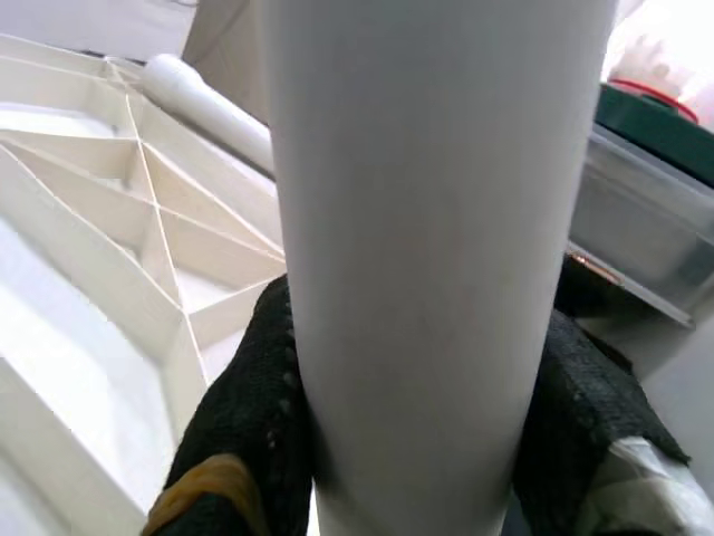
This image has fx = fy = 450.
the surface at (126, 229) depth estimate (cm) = 24.9
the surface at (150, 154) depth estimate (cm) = 31.3
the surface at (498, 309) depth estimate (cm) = 5.1
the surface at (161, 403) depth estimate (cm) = 18.5
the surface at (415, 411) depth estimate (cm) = 5.4
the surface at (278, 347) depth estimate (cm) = 6.4
